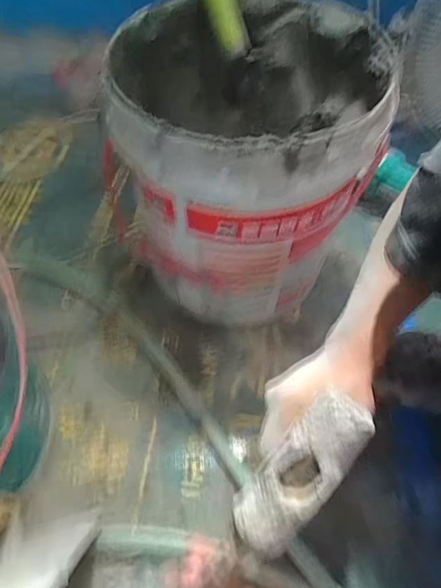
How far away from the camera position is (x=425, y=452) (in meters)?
0.59

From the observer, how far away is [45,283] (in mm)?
713

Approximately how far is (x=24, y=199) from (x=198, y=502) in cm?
63.1

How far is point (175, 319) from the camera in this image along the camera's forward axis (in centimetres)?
73.9

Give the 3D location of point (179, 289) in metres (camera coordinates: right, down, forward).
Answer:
(-0.057, -0.006, 0.629)

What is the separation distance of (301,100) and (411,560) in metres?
0.57

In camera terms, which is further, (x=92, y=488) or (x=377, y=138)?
(x=92, y=488)

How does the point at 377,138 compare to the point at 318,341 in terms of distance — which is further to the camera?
the point at 318,341

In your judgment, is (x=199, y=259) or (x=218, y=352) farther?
(x=218, y=352)

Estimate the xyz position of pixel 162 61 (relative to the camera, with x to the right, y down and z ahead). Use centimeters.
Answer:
(-7.3, -29.4, 56.9)

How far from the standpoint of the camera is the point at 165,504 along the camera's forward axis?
21.97 inches

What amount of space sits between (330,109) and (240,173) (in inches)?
9.21

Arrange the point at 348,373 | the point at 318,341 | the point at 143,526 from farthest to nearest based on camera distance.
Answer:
the point at 318,341 → the point at 143,526 → the point at 348,373

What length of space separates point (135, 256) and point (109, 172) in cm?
19.3

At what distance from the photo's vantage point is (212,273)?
56.4cm

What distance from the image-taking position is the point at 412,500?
22.28 inches

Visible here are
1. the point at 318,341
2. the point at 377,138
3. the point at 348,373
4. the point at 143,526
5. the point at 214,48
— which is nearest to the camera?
the point at 348,373

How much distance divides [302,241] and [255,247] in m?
0.06

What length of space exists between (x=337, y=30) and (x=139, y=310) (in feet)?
1.53

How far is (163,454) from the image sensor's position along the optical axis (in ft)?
1.92

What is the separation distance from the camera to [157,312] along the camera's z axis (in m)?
0.72

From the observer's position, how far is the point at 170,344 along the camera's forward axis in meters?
0.68

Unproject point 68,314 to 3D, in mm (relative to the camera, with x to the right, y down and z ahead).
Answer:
(-228, 31, 681)
